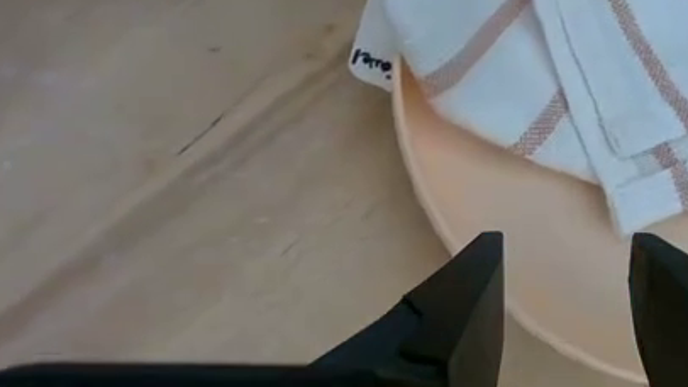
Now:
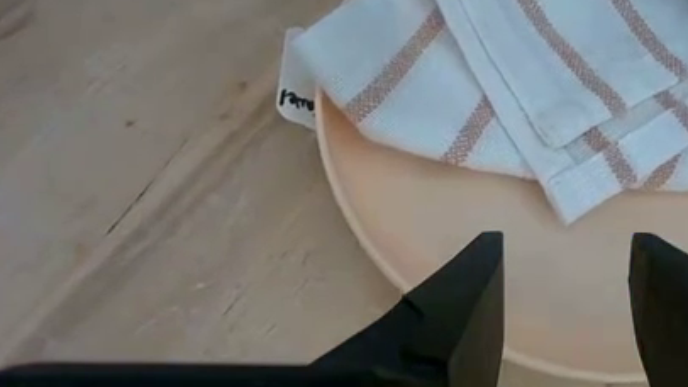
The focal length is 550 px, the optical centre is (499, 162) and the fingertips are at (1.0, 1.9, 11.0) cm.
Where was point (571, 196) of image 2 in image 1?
[632, 208]
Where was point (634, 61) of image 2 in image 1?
out of view
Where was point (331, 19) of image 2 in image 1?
out of view
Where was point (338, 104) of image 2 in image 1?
[416, 74]
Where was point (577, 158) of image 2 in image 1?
[643, 171]
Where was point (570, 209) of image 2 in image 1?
[628, 221]
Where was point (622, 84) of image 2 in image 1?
out of view
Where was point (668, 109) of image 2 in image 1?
out of view
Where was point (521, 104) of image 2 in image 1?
[596, 105]
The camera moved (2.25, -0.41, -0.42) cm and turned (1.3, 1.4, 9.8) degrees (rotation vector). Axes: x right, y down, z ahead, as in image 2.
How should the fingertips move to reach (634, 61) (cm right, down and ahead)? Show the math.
Match in image 1: out of view, so can't triangulate
Estimated depth ≈ 21.4 cm
Right of the camera = (x − centre x) × depth ÷ focal length = (634 − 499) × 21.4 ÷ 550 = 5.3 cm
Down from the camera = (y − centre y) × depth ÷ focal length = (61 − 162) × 21.4 ÷ 550 = -3.9 cm
Offset = (right, down, depth) − fingertips = (5.3, -3.9, 21.4) − (1.0, 1.9, 11.0) = (4.3, -5.8, 10.4) cm
Between the fingers? no
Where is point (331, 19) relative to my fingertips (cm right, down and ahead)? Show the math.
Match in image 1: out of view, so can't triangulate
Estimated depth ≈ 19.3 cm
Right of the camera = (x − centre x) × depth ÷ focal length = (331 − 499) × 19.3 ÷ 550 = -5.9 cm
Down from the camera = (y − centre y) × depth ÷ focal length = (19 − 162) × 19.3 ÷ 550 = -5.0 cm
Offset = (right, down, depth) − fingertips = (-5.9, -5.0, 19.3) − (1.0, 1.9, 11.0) = (-6.9, -6.9, 8.3) cm
Between the fingers? no
